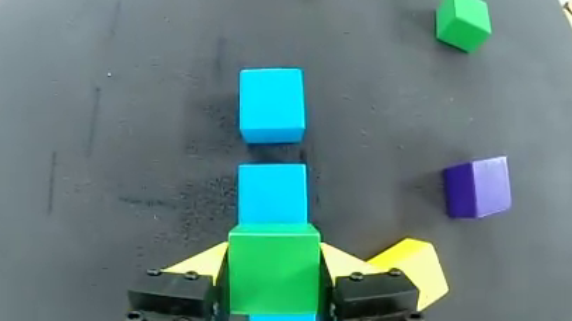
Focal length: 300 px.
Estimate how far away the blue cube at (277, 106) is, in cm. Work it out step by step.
Physical size ≈ 3.0 cm
Edge pixels: (240, 106), (304, 106)
Apparent size = 304 - 240 = 64 px
Depth = focal length * physical size / apparent size = 300 * 3.0 / 64 = 14.1 cm
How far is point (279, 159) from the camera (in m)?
0.161
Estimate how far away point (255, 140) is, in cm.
15.4
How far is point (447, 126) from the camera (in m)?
0.165
